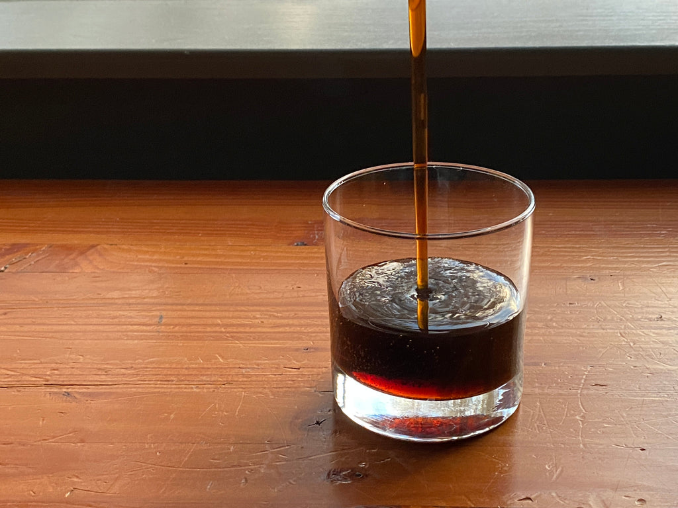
the depth at the thick glass bottom? Give it in meters.
0.474
Pixel 327,432 and pixel 13,292: how much farther off is the second one? Give it in meters.
0.122
The clear glass tumbler — depth? Give it in meters.
0.464
Can you tell how far the glass rim is from the camera? Give it in meters.
0.442
the depth at pixel 212,410? Give it in meters.
0.508
